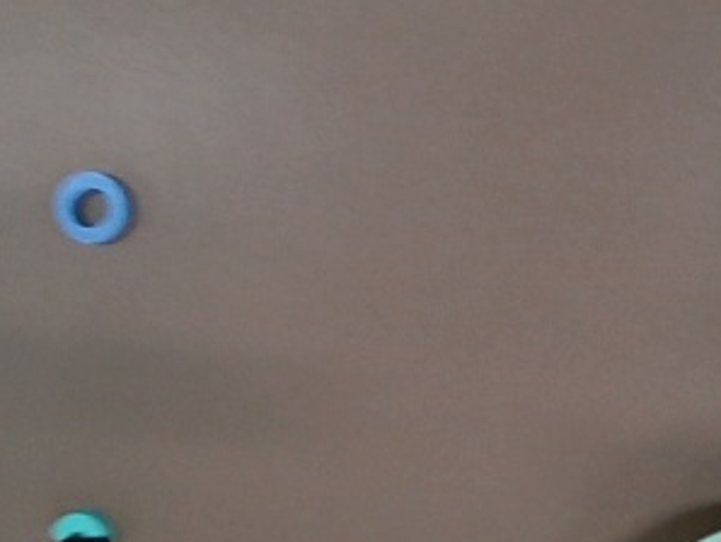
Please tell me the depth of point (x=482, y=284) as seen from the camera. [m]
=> Point (x=482, y=284) sits about 0.412m away.
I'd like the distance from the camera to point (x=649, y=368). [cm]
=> Maybe 40.2cm.
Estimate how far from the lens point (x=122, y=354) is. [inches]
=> I'd estimate 17.5in.
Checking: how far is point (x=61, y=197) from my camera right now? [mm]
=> That's 440mm.
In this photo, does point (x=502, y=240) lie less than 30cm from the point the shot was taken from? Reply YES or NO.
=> NO.
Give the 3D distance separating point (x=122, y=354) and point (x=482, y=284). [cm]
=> About 16.9cm.
